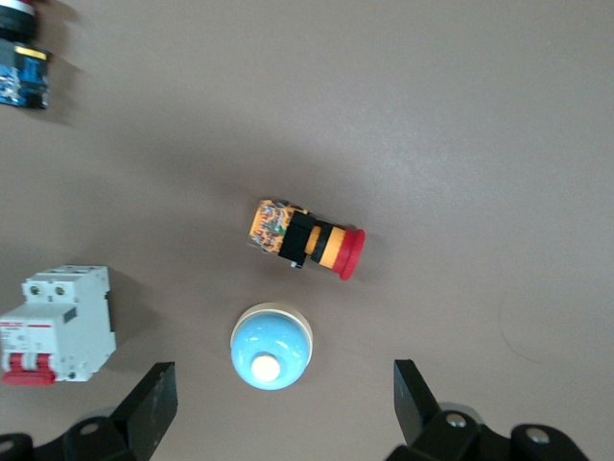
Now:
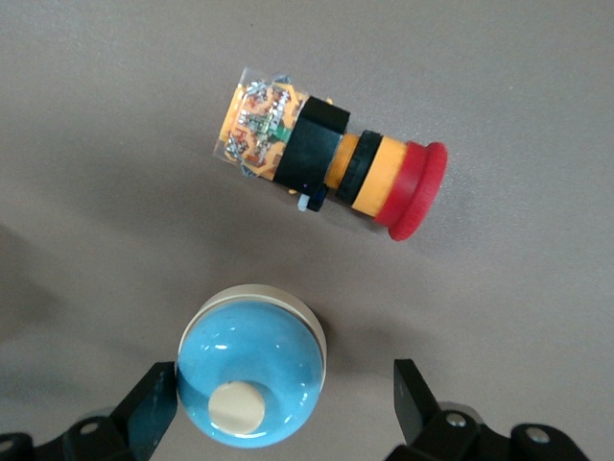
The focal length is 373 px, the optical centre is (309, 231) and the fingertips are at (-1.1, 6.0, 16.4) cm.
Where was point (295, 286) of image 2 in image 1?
[293, 303]
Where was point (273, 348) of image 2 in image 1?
[283, 337]
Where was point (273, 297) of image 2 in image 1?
[281, 310]
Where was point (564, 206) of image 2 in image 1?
[435, 251]
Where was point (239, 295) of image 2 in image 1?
[263, 310]
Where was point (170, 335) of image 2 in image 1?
[225, 332]
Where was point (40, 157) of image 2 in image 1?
[151, 241]
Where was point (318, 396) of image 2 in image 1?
[308, 361]
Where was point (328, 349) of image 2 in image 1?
[313, 336]
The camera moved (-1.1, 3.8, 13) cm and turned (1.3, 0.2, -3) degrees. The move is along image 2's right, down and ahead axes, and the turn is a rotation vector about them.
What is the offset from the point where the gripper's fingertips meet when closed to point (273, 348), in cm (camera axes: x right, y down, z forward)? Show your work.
Same point in image 1: (283, 337)
Lens distortion: small
Without the rotation = (283, 337) rotated by (-1.3, -0.2, 3) degrees = (276, 345)
Disparity in x = 276 - 273 = 3 px, too small to triangulate
Estimated depth ≈ 13.5 cm
Right of the camera = (x - centre x) · depth / focal length = (273 - 309) · 13.5 / 373 = -1.3 cm
Down from the camera = (y - centre y) · depth / focal length = (348 - 231) · 13.5 / 373 = 4.2 cm
Offset = (right, down, depth) - fingertips = (-1.3, 4.2, 13.5) - (-1.1, 6.0, 16.4) = (-0.2, -1.8, -2.9) cm
If I closed now, would that point be between the fingertips? no
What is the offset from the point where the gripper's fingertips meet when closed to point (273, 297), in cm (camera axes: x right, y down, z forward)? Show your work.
Same point in image 1: (281, 310)
Lens distortion: small
Without the rotation = (281, 310) rotated by (-1.3, -0.2, 3) degrees = (275, 317)
Disparity in y = 317 - 297 = 20 px
Pixels from centre = 317 - 231 = 86 px
Depth = (focal length · move down - pixels from centre · move ahead) / disparity = (373 · 3.8 - 86 · 13) / 20 = (1417.4 - 1118) / 20 = 299.4 / 20 = 15.0 cm
Right of the camera = (x - centre x) · depth / focal length = (273 - 309) · 15.0 / 373 = -1.4 cm
Down from the camera = (y - centre y) · depth / focal length = (297 - 231) · 15.0 / 373 = 2.7 cm
Offset = (right, down, depth) - fingertips = (-1.4, 2.7, 15.0) - (-1.1, 6.0, 16.4) = (-0.3, -3.3, -1.4) cm
If I closed now, would that point be between the fingertips? no
